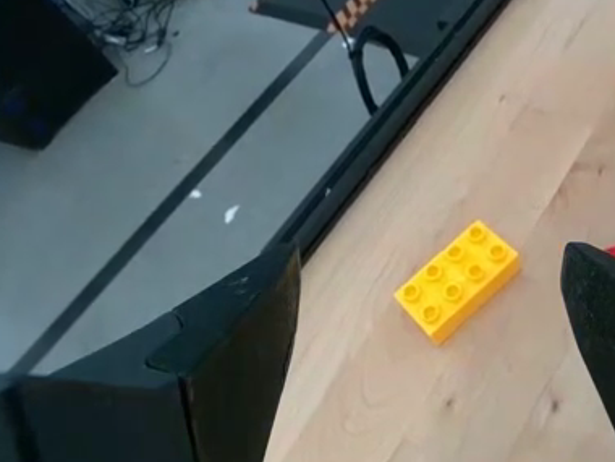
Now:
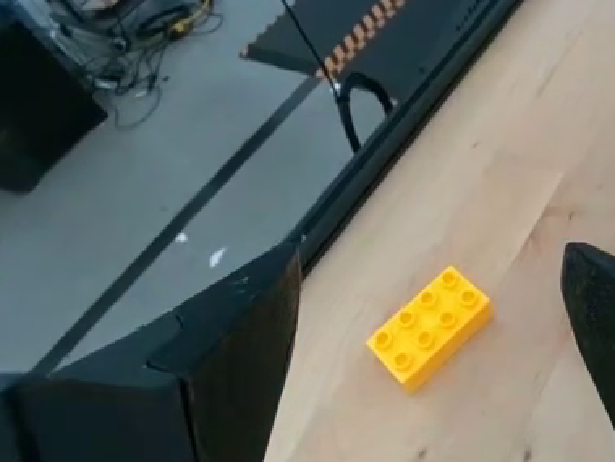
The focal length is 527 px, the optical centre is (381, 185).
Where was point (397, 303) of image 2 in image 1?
[424, 257]
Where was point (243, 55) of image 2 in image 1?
[253, 10]
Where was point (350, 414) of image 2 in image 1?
[377, 364]
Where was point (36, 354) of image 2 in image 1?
[56, 309]
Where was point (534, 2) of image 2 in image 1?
out of view
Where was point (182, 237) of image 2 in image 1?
[196, 193]
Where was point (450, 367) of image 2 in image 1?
[477, 320]
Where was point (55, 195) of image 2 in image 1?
[69, 151]
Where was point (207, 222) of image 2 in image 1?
[221, 179]
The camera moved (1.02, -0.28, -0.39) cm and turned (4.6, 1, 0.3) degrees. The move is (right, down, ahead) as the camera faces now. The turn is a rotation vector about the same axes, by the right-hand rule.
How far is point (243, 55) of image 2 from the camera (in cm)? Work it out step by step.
Same point in image 1: (253, 10)
Lens distortion: small
With the camera's turn undone = (253, 10) rotated by (-4.6, -1, -0.3) degrees = (245, 56)
Parallax in x = 245 - 243 = 2 px, too small to triangulate
Depth by eye ≈ 213.9 cm
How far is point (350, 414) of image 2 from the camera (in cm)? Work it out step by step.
Same point in image 1: (377, 364)
Lens distortion: small
With the camera's turn undone = (377, 364) rotated by (-4.6, -1, -0.3) degrees = (369, 413)
Parallax in x = 369 - 350 = 19 px
Pixels from centre = 369 - 381 = -12 px
Depth = (focal length * move right - pixels from centre * move ahead) / parallax = (527 * 1.02 - (-12) * (-0.39)) / 19 = (537.54 - 4.68) / 19 = 532.86 / 19 = 28.0 cm
